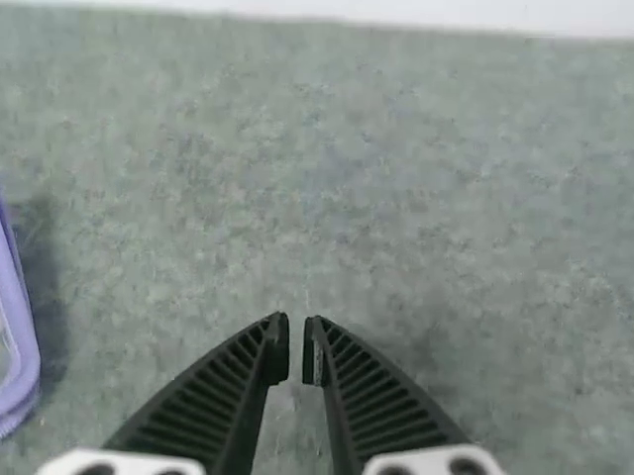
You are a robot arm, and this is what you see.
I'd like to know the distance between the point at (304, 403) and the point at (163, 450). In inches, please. 5.5in
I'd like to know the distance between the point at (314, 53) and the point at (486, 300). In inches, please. 10.5in
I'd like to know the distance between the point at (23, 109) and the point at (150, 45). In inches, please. 4.6in
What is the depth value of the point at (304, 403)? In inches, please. 8.3in
